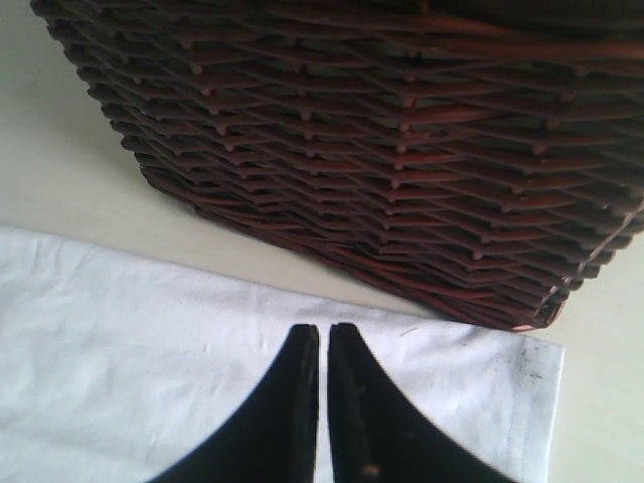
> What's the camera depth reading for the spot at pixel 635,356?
~28.6 cm
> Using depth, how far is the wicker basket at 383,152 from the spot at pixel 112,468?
~22.3 cm
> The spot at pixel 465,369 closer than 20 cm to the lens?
no
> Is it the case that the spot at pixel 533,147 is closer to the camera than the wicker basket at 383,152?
yes
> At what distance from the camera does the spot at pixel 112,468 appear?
~26.8 cm
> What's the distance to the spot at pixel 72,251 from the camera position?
~33.8 cm
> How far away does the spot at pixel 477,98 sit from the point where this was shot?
~15.4 cm
